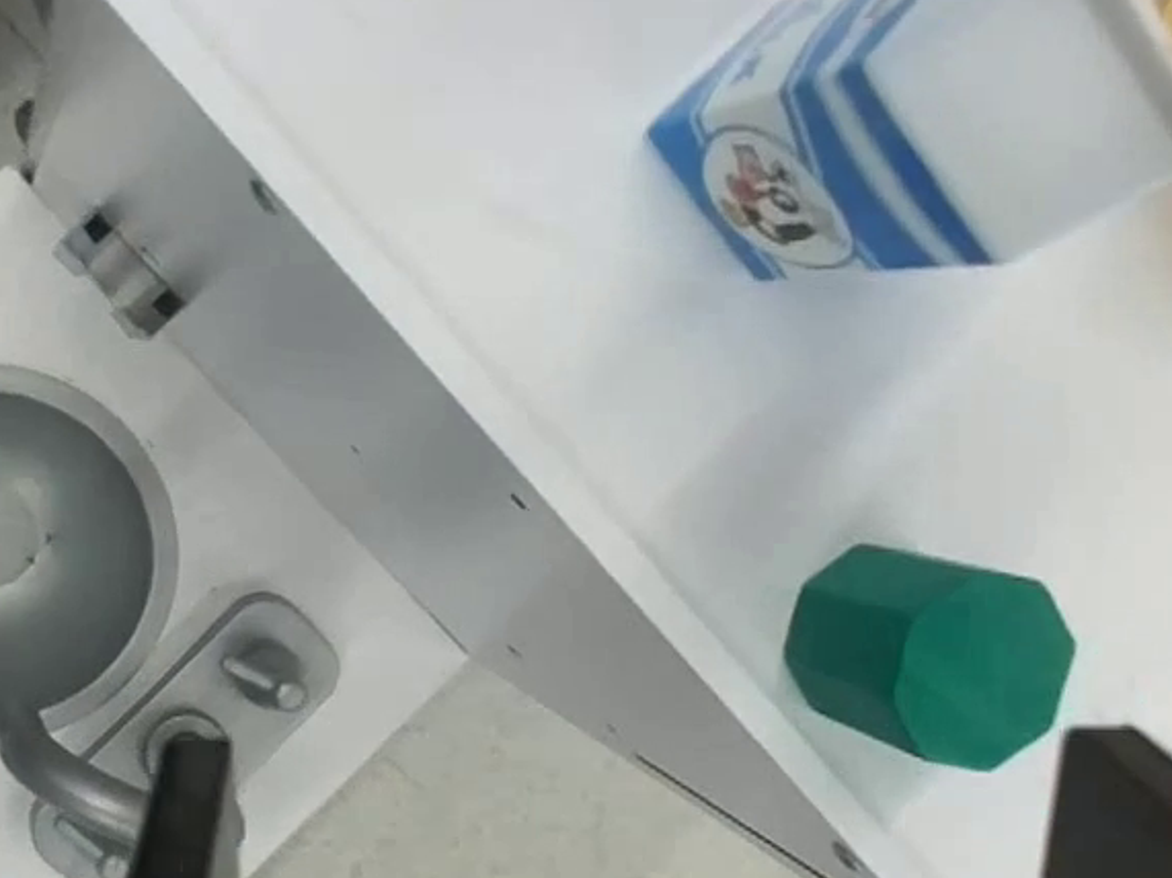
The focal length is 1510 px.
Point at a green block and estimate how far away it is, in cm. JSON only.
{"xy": [930, 643], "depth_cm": 27.5}
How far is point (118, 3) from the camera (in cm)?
26.3
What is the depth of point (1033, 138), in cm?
21.4
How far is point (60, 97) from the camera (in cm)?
40.3
